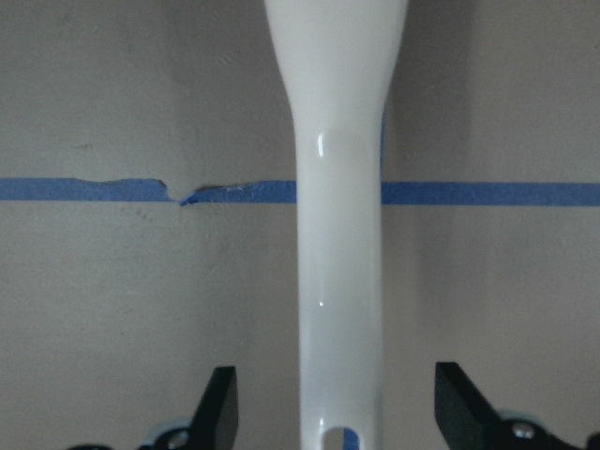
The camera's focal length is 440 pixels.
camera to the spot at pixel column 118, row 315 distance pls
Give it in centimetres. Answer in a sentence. From the viewpoint of this photo, the spot at pixel column 118, row 315 is 20.6cm away.
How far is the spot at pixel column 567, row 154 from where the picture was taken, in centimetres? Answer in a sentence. From where the picture was taken, the spot at pixel column 567, row 154 is about 16.9cm away.
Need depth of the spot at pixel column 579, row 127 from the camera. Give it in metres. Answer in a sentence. The spot at pixel column 579, row 127 sits 0.165m from the camera.
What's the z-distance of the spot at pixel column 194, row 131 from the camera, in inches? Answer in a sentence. The distance from the camera to the spot at pixel column 194, row 131 is 6.8in.
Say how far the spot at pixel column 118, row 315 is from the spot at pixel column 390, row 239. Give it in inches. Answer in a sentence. The segment joining the spot at pixel column 118, row 315 and the spot at pixel column 390, row 239 has a length of 5.2in.
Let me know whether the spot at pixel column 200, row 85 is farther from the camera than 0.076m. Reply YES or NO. YES.
